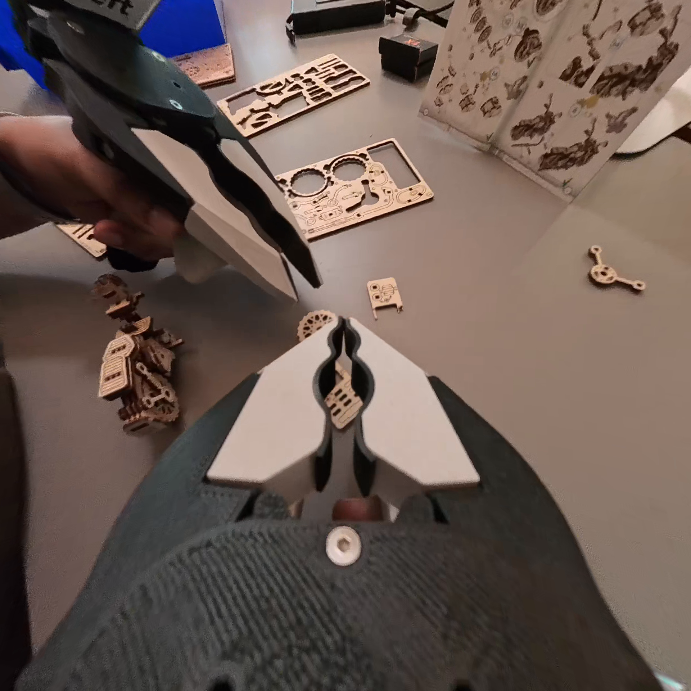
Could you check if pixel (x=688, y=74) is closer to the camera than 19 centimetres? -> no
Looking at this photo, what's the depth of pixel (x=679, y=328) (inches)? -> Somewhere near 7.4 inches.
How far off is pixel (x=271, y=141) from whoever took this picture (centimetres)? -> 31.3 centimetres.
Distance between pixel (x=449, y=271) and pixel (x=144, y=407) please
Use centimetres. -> Best guess: 22.0 centimetres.
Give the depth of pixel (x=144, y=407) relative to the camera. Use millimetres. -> Depth: 159 millimetres.
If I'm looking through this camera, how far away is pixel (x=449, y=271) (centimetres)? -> 22.2 centimetres or so.
